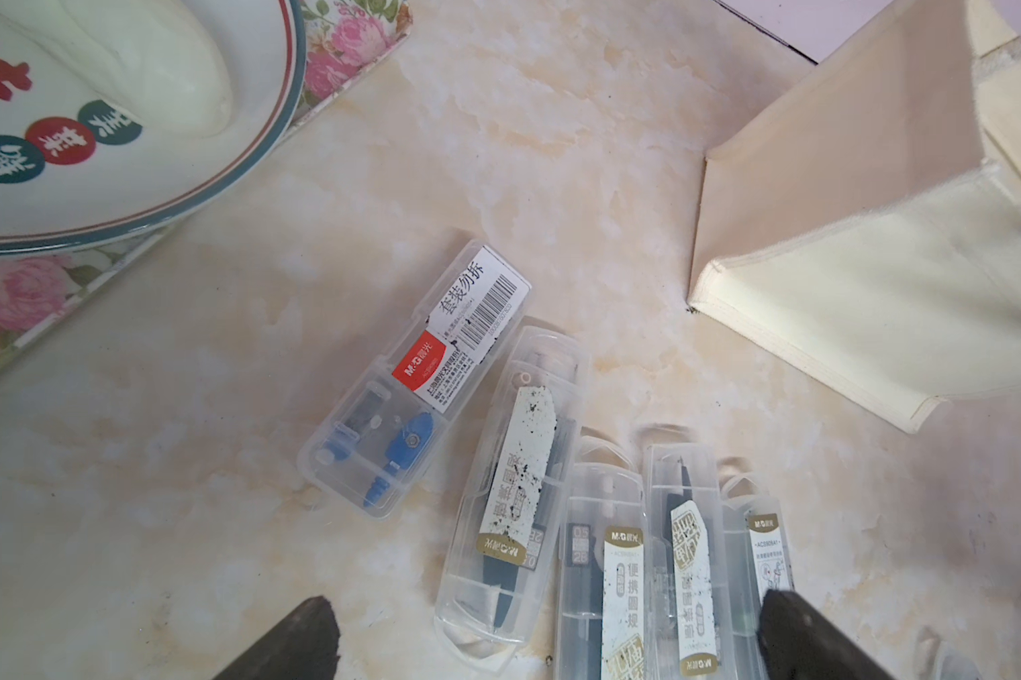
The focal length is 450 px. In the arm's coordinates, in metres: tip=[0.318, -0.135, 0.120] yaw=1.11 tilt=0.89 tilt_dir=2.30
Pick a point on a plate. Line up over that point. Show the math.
Plate: at (26, 171)
Where the gripper would land: (441, 587)
Gap right in the picture ≈ -0.154 m
Gap up in the picture ≈ 0.130 m
Picture right, in the arm's axes = (cos(yaw), sin(yaw)) = (cos(1.11), sin(1.11)) = (0.445, 0.896)
Picture up, in the arm's axes = (-sin(yaw), cos(yaw)) = (-0.896, 0.445)
Move = gap right · picture right + gap up · picture up = -0.154 · (0.445, 0.896) + 0.130 · (-0.896, 0.445) = (-0.185, -0.080) m
Goal = tip + move = (0.318, -0.135) + (-0.185, -0.080) = (0.133, -0.215) m
Length of the move = √((-0.185)² + (-0.080)²) = 0.202 m
Lined up to begin with (within 0.02 m)? 0.202 ≥ 0.02, so no
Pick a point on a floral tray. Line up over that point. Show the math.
Floral tray: at (353, 28)
Where the gripper would land: (441, 587)
Gap right in the picture ≈ -0.064 m
Gap up in the picture ≈ 0.251 m
Picture right, in the arm's axes = (cos(yaw), sin(yaw)) = (cos(1.11), sin(1.11)) = (0.445, 0.896)
Picture up, in the arm's axes = (-sin(yaw), cos(yaw)) = (-0.896, 0.445)
Move = gap right · picture right + gap up · picture up = -0.064 · (0.445, 0.896) + 0.251 · (-0.896, 0.445) = (-0.253, 0.054) m
Goal = tip + move = (0.318, -0.135) + (-0.253, 0.054) = (0.065, -0.081) m
Length of the move = √((-0.253)² + 0.054²) = 0.259 m
Lined up to begin with (within 0.02 m)? 0.259 ≥ 0.02, so no
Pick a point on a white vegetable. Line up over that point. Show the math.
White vegetable: at (129, 39)
Where the gripper would land: (441, 587)
Gap right in the picture ≈ -0.122 m
Gap up in the picture ≈ 0.160 m
Picture right, in the arm's axes = (cos(yaw), sin(yaw)) = (cos(1.11), sin(1.11)) = (0.445, 0.896)
Picture up, in the arm's axes = (-sin(yaw), cos(yaw)) = (-0.896, 0.445)
Move = gap right · picture right + gap up · picture up = -0.122 · (0.445, 0.896) + 0.160 · (-0.896, 0.445) = (-0.198, -0.038) m
Goal = tip + move = (0.318, -0.135) + (-0.198, -0.038) = (0.120, -0.173) m
Length of the move = √((-0.198)² + (-0.038)²) = 0.202 m
Lined up to begin with (within 0.02 m)? 0.202 ≥ 0.02, so no
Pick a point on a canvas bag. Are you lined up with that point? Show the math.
Canvas bag: at (877, 260)
Where the gripper would land: (441, 587)
Gap right in the picture ≈ 0.191 m
Gap up in the picture ≈ 0.139 m
Picture right, in the arm's axes = (cos(yaw), sin(yaw)) = (cos(1.11), sin(1.11)) = (0.445, 0.896)
Picture up, in the arm's axes = (-sin(yaw), cos(yaw)) = (-0.896, 0.445)
Move = gap right · picture right + gap up · picture up = 0.191 · (0.445, 0.896) + 0.139 · (-0.896, 0.445) = (-0.040, 0.233) m
Goal = tip + move = (0.318, -0.135) + (-0.040, 0.233) = (0.278, 0.098) m
Length of the move = √((-0.040)² + 0.233²) = 0.236 m
Lined up (within 0.02 m)? 0.236 ≥ 0.02, so no
